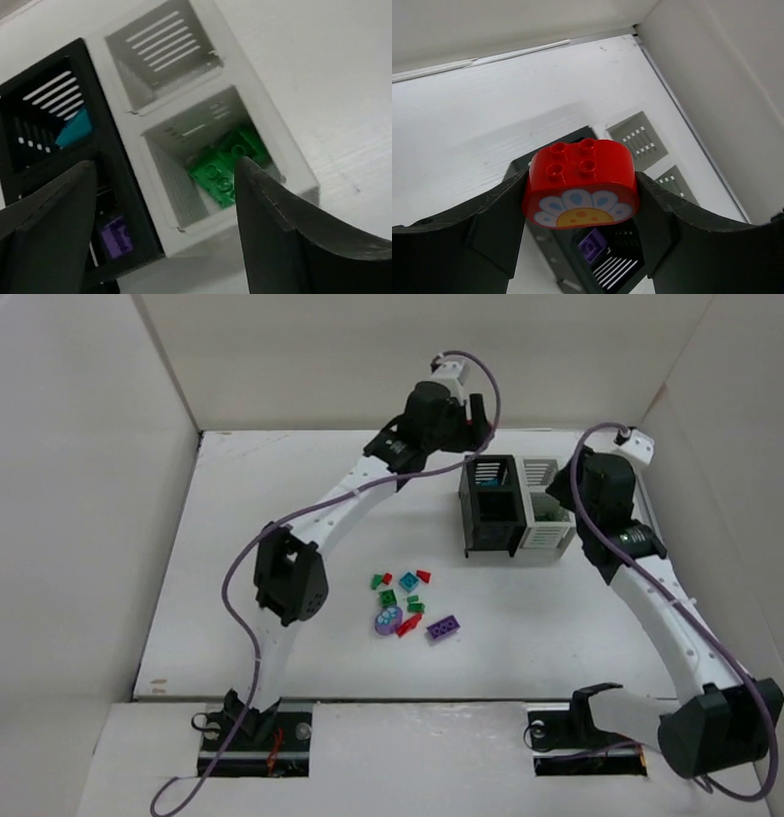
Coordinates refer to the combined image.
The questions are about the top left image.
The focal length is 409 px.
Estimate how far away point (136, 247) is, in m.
0.271
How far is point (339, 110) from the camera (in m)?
0.381
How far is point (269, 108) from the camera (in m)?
0.270
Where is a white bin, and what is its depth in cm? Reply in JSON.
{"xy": [162, 44], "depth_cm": 37.1}
